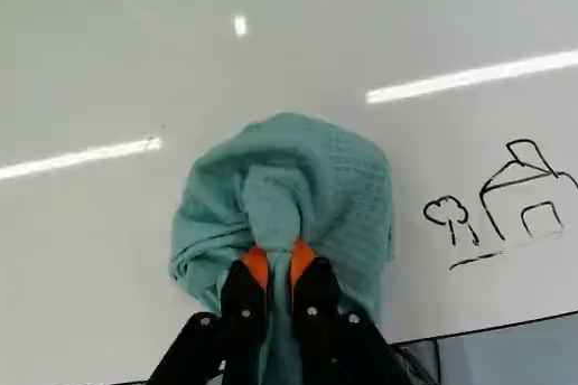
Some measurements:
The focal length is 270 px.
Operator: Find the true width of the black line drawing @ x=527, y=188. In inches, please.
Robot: approximately 2.7 in
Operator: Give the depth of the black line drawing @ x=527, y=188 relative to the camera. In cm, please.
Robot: approximately 20.4 cm
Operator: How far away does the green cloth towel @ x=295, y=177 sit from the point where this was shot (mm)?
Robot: approximately 154 mm
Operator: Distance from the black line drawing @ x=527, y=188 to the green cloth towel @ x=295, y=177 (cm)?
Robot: approximately 19.1 cm
